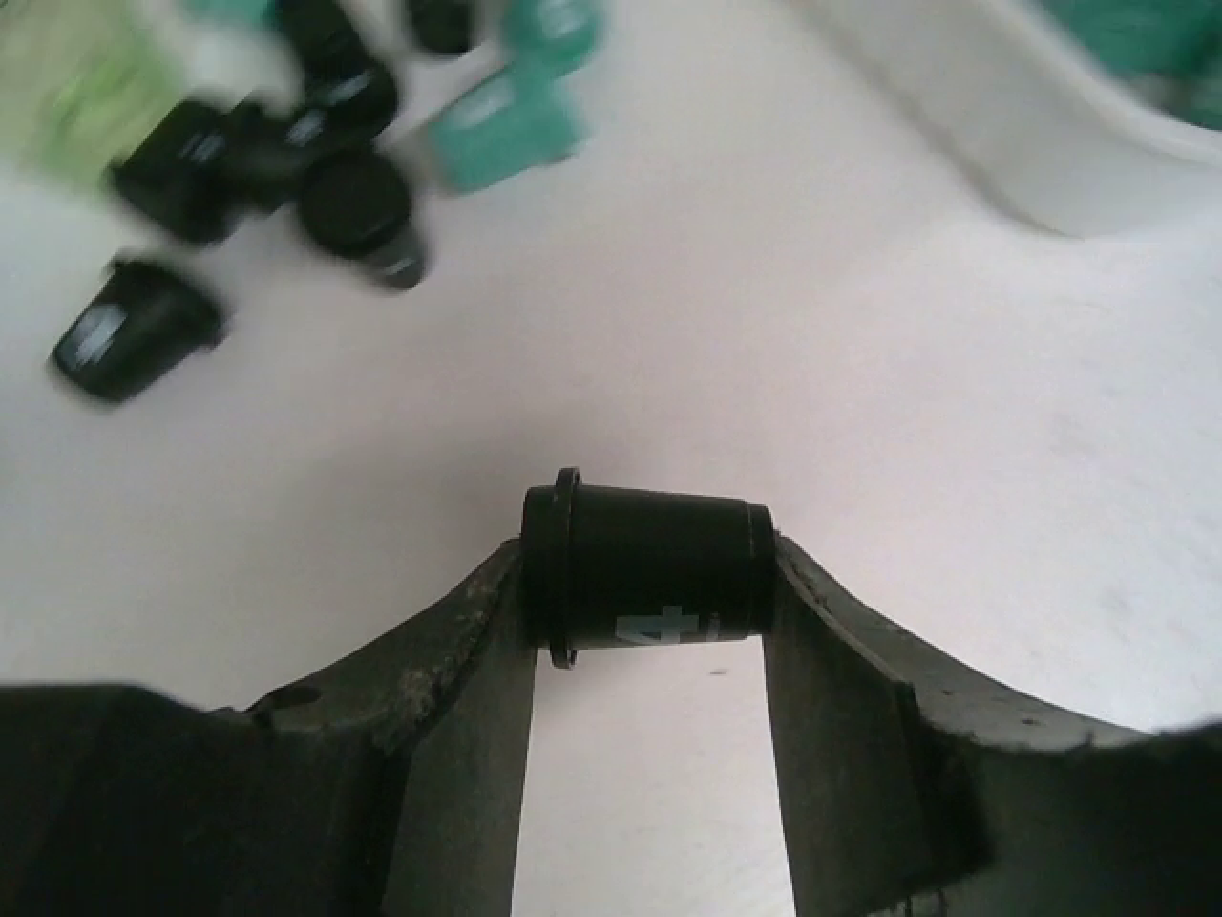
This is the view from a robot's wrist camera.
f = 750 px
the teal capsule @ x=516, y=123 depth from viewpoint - 0.22 meters
